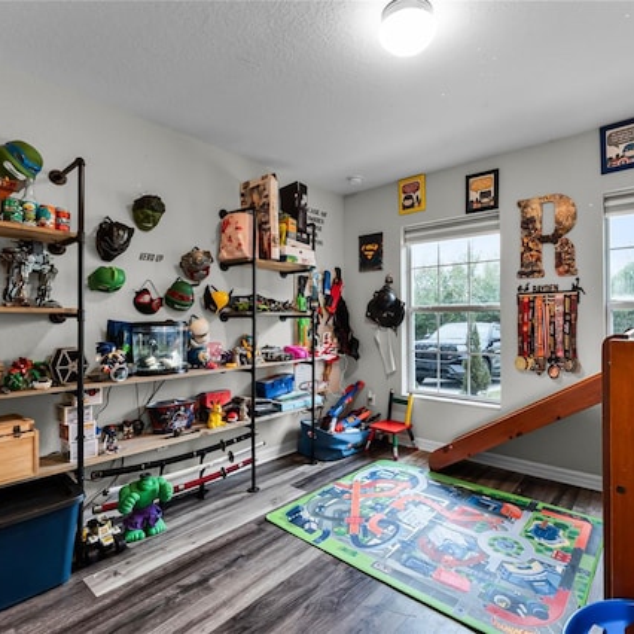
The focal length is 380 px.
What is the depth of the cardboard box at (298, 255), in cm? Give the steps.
Edges: (280, 250), (315, 257)
True size ≈ 29.8 cm
Size in the image = √((315 − 280)² + (257 − 250)²) = 36 px
Distance from the camera = focal length × true size ÷ size in the image = 380 × 29.8 ÷ 36 = 314.6 cm
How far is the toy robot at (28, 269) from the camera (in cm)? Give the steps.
Edges: (28, 241), (28, 306)
True size ≈ 33.1 cm
Size in the image = 306 − 241 = 65 px
Distance from the camera = focal length × true size ÷ size in the image = 380 × 33.1 ÷ 65 = 193.5 cm
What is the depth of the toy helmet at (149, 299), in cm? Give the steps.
Edges: (138, 288), (156, 313)
True size ≈ 20.7 cm
Size in the image = √((156 − 138)² + (313 − 288)²) = 31 px
Distance from the camera = focal length × true size ÷ size in the image = 380 × 20.7 ÷ 31 = 253.7 cm
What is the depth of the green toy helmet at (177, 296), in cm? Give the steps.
Edges: (179, 277), (179, 311)
True size ≈ 24.1 cm
Size in the image = 311 − 277 = 34 px
Distance from the camera = focal length × true size ÷ size in the image = 380 × 24.1 ÷ 34 = 269.4 cm
